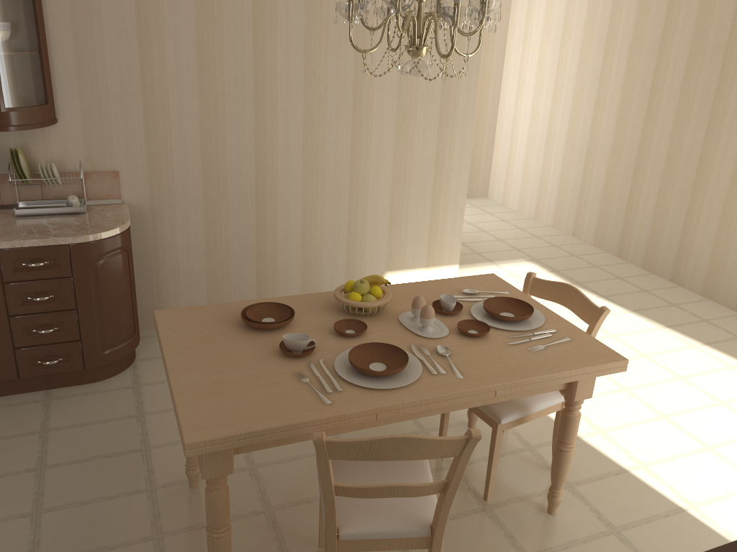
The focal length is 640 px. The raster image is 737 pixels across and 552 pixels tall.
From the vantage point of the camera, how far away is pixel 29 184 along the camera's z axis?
3.38 meters

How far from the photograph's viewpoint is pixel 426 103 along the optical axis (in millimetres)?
4199

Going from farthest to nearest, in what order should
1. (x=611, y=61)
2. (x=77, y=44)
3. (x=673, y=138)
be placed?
(x=611, y=61), (x=673, y=138), (x=77, y=44)

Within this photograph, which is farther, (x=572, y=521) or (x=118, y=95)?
(x=118, y=95)

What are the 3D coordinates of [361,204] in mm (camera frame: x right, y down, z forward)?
(-46, -480, 4282)

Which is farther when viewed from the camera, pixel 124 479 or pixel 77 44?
pixel 77 44

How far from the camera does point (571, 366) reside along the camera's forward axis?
2.24m

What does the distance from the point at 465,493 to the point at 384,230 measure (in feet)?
6.93

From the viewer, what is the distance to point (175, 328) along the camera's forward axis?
2.36 m

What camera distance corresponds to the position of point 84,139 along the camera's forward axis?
11.5ft

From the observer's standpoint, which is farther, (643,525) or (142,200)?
(142,200)

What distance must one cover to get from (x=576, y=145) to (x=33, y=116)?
4.80 meters

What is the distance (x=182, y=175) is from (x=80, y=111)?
2.07 feet

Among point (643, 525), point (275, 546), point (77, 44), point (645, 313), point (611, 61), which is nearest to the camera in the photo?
point (275, 546)

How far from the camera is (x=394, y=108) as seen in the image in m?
4.13

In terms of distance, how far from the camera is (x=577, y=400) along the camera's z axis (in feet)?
7.88

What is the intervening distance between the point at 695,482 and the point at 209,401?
226 centimetres

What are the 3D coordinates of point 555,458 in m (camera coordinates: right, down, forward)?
(0.75, 0.73, 2.55)

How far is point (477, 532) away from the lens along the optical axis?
2.54 m

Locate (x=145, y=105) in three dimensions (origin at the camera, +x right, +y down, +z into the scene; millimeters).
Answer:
(-1240, -952, 3554)

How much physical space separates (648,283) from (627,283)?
0.62ft

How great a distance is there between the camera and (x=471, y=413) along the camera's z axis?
3158mm

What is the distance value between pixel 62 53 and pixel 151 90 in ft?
1.51
